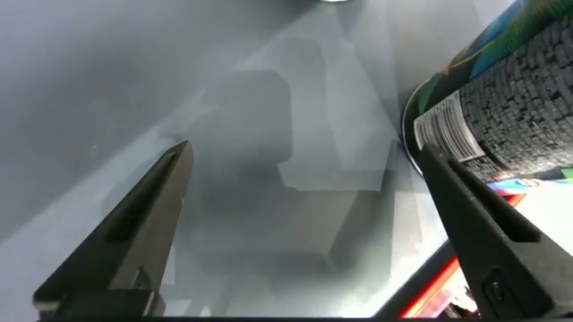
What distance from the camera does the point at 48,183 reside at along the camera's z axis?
5.68 inches

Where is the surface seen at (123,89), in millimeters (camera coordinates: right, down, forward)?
(-86, -41, 154)

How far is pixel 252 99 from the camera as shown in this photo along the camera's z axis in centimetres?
15.4

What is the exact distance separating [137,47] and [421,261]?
7.24 inches

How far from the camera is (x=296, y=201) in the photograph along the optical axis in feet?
0.467

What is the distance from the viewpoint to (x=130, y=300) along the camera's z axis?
6.2 cm

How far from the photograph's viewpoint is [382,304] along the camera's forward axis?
135 mm

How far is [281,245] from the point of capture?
0.452 ft

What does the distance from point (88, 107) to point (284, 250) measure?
125 mm

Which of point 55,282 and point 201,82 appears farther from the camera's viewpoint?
point 201,82

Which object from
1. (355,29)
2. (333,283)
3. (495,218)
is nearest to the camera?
(495,218)

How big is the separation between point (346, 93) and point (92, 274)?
132mm

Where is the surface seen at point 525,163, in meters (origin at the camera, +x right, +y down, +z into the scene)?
(0.078, -0.001, 0.094)

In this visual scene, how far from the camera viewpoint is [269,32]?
162mm

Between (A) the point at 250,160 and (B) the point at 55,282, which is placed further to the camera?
(A) the point at 250,160

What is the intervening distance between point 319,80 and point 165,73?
8.3cm

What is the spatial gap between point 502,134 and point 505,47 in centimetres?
2.7

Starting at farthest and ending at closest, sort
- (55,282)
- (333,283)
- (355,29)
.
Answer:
(355,29), (333,283), (55,282)

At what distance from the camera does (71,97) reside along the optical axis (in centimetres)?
15.3

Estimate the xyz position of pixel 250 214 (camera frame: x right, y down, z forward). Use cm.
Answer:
(-1.7, 2.3, 14.1)

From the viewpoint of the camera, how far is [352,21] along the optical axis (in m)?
0.163

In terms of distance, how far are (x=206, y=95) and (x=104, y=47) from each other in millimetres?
64
